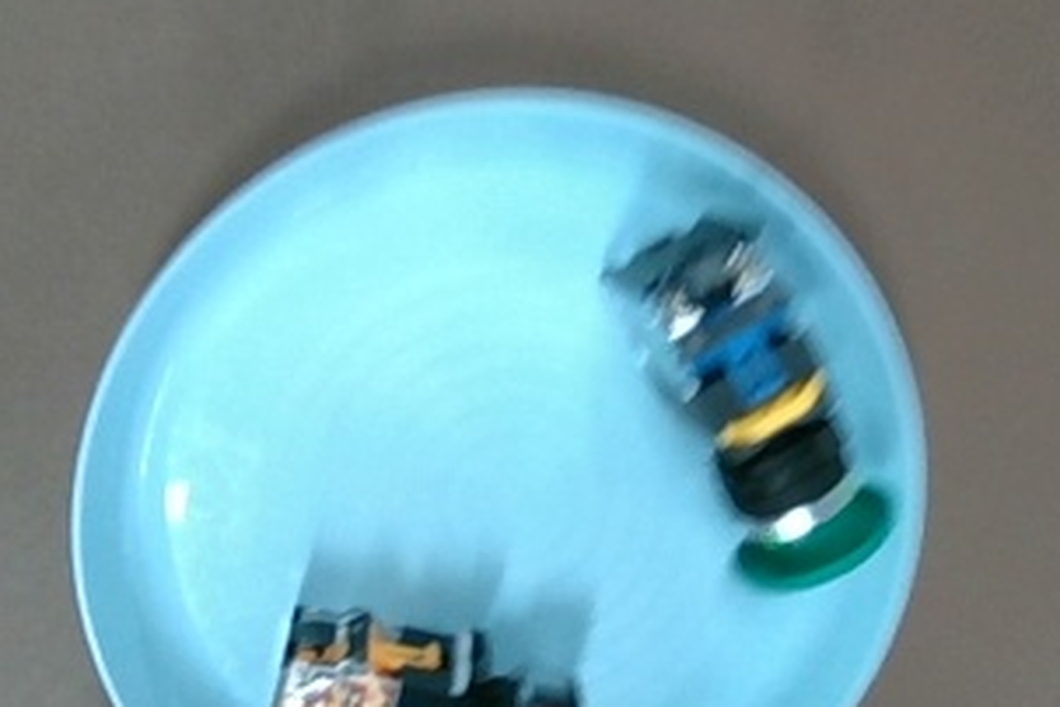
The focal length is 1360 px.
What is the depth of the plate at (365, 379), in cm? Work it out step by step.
Physical size ≈ 18.4 cm
Edge pixels: (75, 502), (925, 502)
Size in the image = 925 - 75 = 850 px
Depth = focal length × physical size / size in the image = 1360 × 18.4 / 850 = 29.4 cm
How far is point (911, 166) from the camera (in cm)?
31.6
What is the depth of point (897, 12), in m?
0.31
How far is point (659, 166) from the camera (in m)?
0.29
